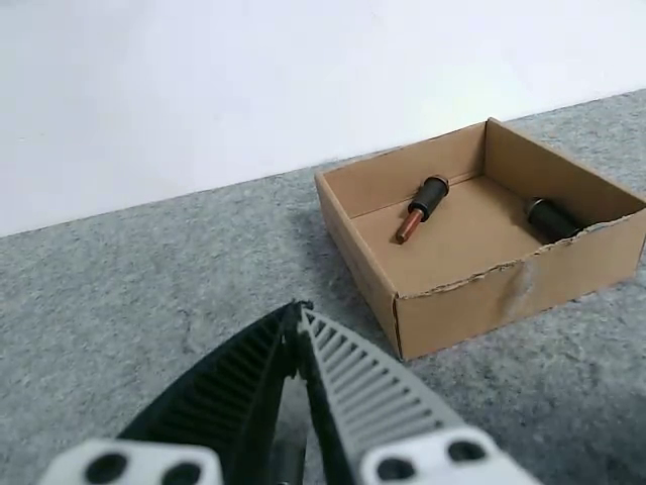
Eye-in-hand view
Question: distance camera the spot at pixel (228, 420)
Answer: 0.085 m.

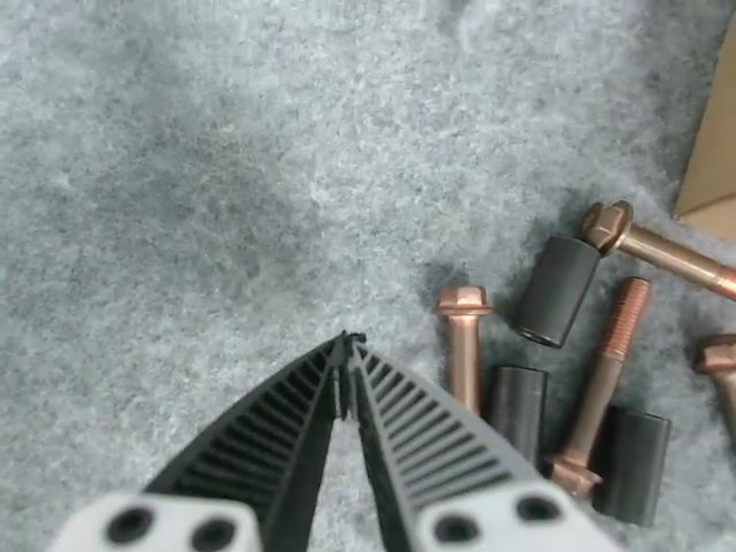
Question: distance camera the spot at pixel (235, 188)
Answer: 0.181 m.

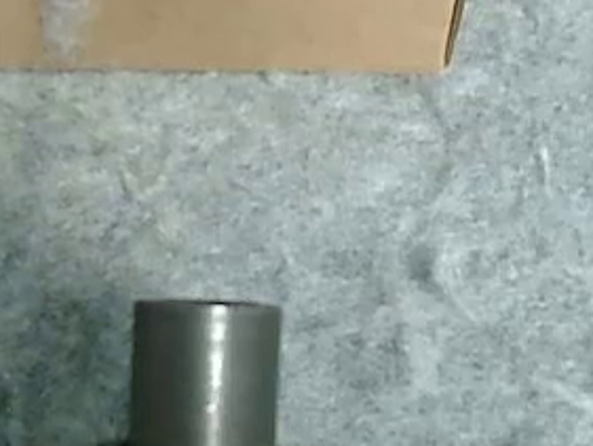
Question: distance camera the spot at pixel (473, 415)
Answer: 0.183 m.

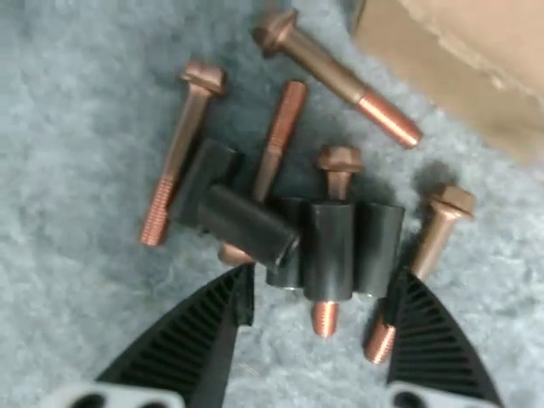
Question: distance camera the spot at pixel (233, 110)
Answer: 0.154 m.

